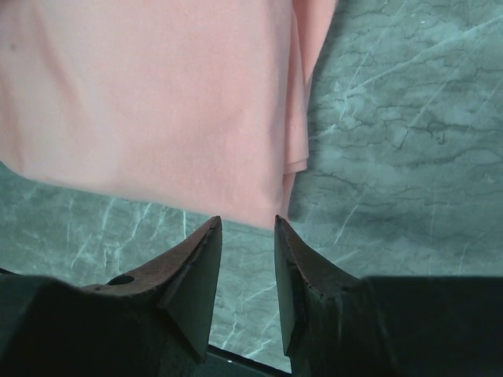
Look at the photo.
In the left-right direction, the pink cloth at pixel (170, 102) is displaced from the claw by 43 millimeters left.
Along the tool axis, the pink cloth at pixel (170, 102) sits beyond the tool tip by 60 millimeters.
